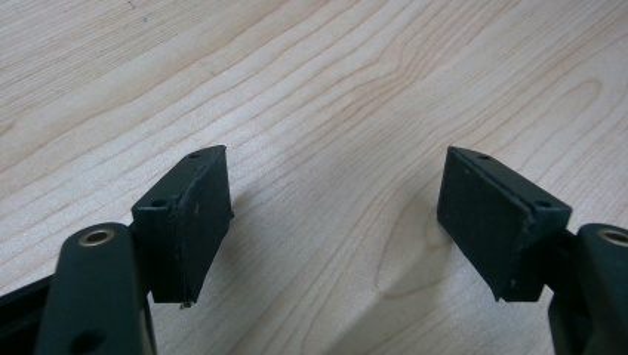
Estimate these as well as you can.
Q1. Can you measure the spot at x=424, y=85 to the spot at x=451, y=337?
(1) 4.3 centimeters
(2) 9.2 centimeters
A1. 2

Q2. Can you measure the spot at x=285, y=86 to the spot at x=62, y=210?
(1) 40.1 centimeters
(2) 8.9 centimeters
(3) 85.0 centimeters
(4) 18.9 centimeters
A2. 2

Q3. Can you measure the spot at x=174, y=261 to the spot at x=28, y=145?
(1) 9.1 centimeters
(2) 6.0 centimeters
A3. 1

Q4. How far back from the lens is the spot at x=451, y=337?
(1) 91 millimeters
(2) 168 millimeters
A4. 1

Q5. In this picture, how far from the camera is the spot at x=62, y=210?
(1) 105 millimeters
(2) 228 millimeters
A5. 1

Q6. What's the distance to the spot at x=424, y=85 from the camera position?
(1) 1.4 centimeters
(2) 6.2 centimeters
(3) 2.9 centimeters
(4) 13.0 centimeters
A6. 4

